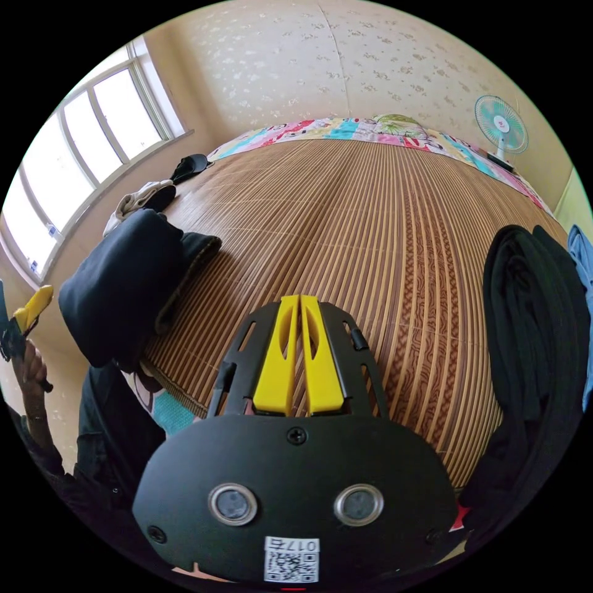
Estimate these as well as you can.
What's the depth to point 194,161? Reply in plain English. The depth is 62.3 cm.
the camera and point 271,176 less than 20 cm apart? no
please estimate depth for point 239,160
Reply in plain English. The camera is 52.3 cm from point 239,160.
How much more distant from the viewpoint is point 353,273 than point 327,395? Reply in plain English. Estimated 10.8 cm.
What distance is point 160,367 from the camera at? Reply in plain English. Depth: 15.5 cm.
